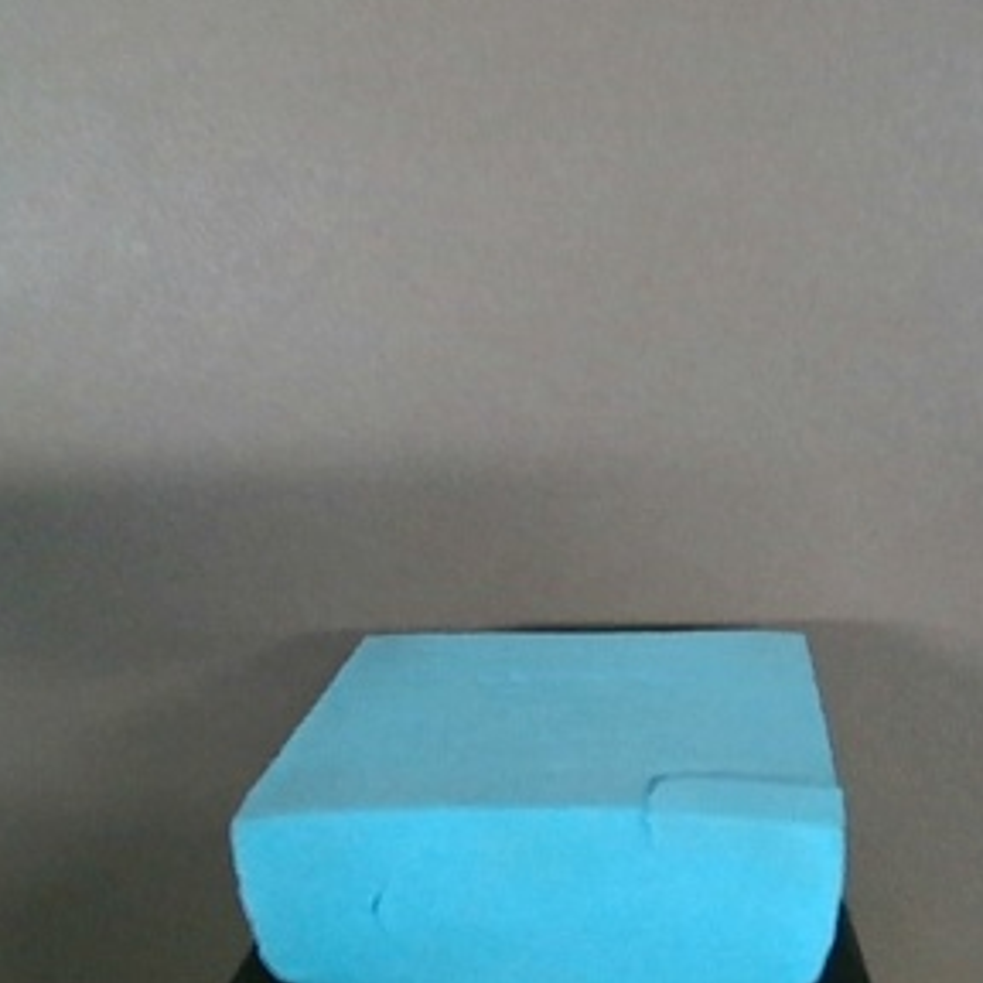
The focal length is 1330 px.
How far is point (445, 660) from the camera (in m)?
0.167
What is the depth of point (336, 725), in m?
0.144
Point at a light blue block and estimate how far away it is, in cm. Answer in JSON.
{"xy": [510, 817], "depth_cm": 12.2}
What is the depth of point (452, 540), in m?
0.208
